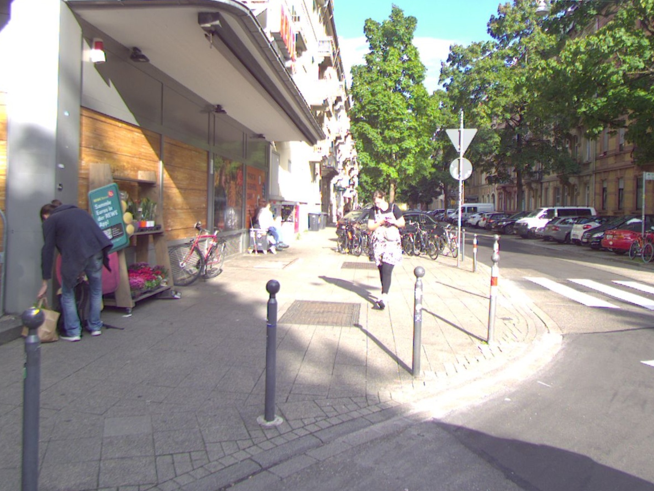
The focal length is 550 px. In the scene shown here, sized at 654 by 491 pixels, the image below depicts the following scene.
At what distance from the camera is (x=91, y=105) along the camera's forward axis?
663 cm

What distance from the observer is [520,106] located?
36.7 metres

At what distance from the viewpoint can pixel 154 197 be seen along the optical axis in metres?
8.08

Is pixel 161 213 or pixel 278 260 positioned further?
pixel 278 260

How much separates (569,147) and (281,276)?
3420cm

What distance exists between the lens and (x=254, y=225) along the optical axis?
1550 centimetres

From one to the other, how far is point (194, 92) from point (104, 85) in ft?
12.2

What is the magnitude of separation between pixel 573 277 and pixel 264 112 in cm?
817

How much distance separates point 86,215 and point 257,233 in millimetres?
10367

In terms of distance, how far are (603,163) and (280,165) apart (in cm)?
2788

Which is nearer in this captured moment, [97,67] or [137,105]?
[97,67]

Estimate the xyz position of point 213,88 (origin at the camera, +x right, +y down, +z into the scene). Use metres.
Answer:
(-2.19, -2.91, 10.31)

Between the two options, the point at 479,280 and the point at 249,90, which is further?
the point at 479,280

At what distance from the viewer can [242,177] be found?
14.8m

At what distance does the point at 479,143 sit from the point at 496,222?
5.76 meters

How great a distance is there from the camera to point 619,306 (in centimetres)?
873

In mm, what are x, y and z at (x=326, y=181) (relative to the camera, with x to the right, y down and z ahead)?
(-64, -4661, 41267)

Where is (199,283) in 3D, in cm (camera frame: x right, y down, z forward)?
(-216, 61, 933)

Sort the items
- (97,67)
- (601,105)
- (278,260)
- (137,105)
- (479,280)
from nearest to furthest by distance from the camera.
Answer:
(97,67) < (137,105) < (479,280) < (278,260) < (601,105)

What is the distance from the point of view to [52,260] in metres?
5.32

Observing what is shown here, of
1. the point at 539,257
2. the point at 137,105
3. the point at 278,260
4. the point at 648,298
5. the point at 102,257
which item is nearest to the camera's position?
the point at 102,257

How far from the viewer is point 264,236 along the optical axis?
51.3 feet

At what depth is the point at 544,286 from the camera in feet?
36.1
